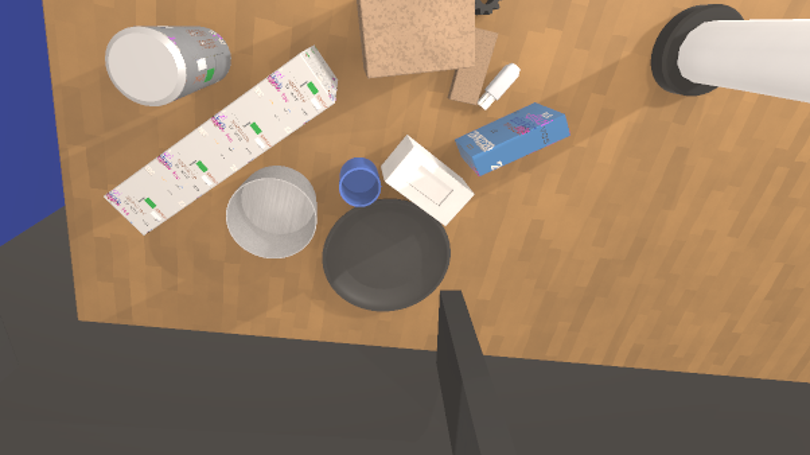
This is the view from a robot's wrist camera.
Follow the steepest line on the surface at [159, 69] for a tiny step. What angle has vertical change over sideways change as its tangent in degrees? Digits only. 0
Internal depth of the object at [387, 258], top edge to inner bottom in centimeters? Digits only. 1.6
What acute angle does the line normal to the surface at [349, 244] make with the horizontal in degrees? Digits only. 88
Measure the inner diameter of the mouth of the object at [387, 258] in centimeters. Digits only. 14.5
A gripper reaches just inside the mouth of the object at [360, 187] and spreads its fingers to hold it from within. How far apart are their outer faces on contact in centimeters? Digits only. 3.9
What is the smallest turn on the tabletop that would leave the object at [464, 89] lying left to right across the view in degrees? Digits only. 76
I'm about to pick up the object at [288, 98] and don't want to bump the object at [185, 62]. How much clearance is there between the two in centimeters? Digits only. 2.4
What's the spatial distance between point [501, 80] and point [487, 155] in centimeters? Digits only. 8.9
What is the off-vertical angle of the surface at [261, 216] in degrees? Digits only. 90
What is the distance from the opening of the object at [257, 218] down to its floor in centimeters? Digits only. 4.9
